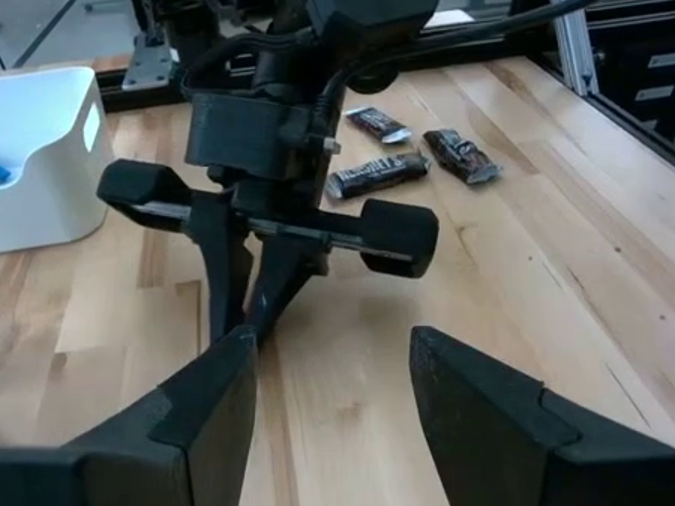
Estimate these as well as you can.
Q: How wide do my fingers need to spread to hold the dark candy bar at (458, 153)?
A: Approximately 3.0 centimetres.
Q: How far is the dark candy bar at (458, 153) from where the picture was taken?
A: Approximately 37.9 centimetres.
